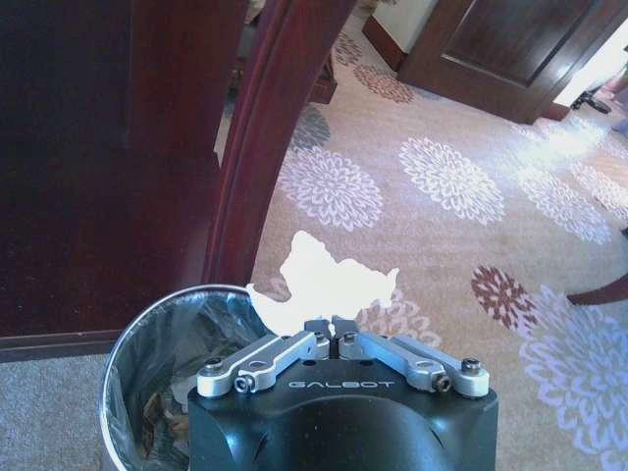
So how far away from us is the surface at (253, 175) in this picture?
a: 22 centimeters
b: 47 centimeters
b
Could you work out the distance between the surface at (530, 109) and the surface at (18, 225)?
a: 405 centimeters
b: 226 centimeters
b
I want to know how far the surface at (18, 225) is from the camera.
a: 43 centimeters
b: 60 centimeters
b
what depth is the surface at (44, 47) at
a: 62 centimeters
b: 109 centimeters
a
the camera and the surface at (568, 47) less than 300 centimeters apart?
a: Yes
b: No
a
